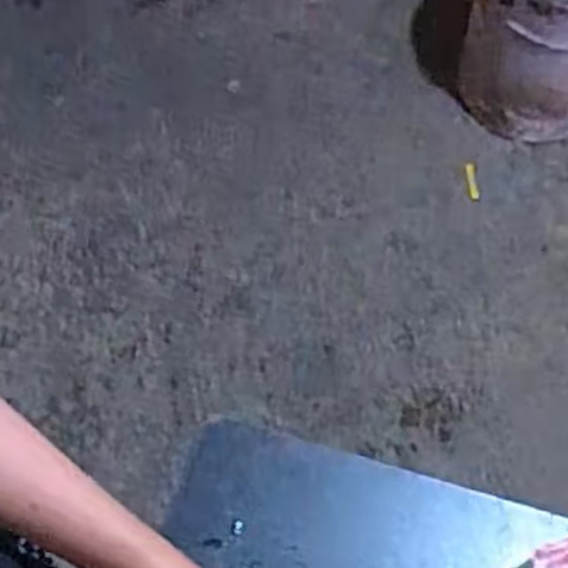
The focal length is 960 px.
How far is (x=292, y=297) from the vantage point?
5.043 ft

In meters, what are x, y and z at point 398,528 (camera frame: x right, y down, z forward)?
(0.079, 0.169, 0.651)

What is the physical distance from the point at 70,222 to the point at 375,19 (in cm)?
65.0

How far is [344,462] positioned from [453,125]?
44.50 inches

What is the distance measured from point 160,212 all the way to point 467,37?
1.951ft

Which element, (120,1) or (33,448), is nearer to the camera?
(33,448)

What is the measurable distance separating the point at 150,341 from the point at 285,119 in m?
0.476

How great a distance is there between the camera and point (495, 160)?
1665 millimetres

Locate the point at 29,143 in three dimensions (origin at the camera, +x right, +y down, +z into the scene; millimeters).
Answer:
(-436, -238, 1654)

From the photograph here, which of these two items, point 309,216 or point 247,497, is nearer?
point 247,497

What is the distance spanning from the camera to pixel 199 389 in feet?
4.795

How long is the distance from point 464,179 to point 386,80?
230 mm

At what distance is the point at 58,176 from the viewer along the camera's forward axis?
163.0 cm

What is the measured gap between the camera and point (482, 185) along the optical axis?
64.87 inches

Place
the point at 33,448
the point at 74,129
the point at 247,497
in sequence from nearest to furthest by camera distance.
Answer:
the point at 33,448
the point at 247,497
the point at 74,129

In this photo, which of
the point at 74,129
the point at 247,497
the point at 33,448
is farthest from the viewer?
the point at 74,129

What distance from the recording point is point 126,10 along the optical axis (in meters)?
1.751

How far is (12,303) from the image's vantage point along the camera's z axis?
1499 millimetres

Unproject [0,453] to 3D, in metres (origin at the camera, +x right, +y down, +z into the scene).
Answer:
(-0.138, 0.083, 0.464)

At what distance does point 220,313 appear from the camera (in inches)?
59.75

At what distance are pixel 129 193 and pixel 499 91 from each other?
0.645 m

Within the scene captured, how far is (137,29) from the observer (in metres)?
1.749

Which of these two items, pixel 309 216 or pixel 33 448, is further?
pixel 309 216
